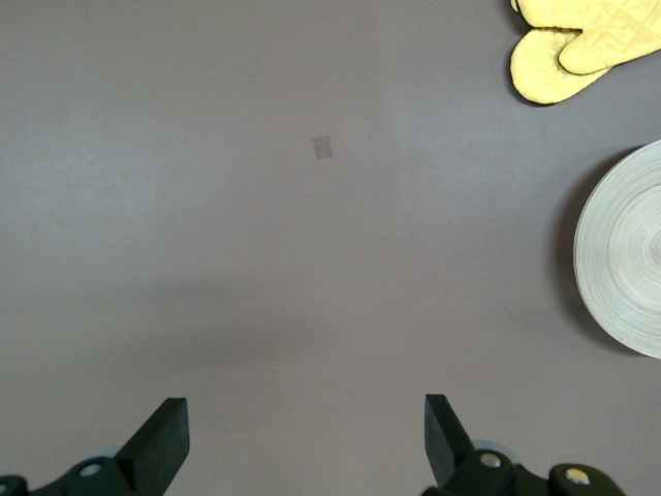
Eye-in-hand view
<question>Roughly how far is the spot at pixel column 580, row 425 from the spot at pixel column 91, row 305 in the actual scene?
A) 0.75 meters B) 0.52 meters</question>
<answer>A)</answer>
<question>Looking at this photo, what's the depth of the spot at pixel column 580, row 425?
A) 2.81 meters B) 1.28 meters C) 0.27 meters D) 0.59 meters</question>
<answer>D)</answer>
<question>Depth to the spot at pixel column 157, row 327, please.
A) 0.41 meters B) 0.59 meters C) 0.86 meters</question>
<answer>B)</answer>
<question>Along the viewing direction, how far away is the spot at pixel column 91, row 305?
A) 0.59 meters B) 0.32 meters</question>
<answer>A)</answer>
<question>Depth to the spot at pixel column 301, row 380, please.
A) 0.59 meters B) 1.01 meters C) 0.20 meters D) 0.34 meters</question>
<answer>A)</answer>
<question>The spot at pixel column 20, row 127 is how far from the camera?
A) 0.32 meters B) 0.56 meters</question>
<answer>B)</answer>
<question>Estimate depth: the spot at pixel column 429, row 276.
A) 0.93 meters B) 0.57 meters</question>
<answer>B)</answer>
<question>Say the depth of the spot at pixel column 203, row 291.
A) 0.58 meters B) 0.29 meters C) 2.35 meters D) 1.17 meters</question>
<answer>A)</answer>
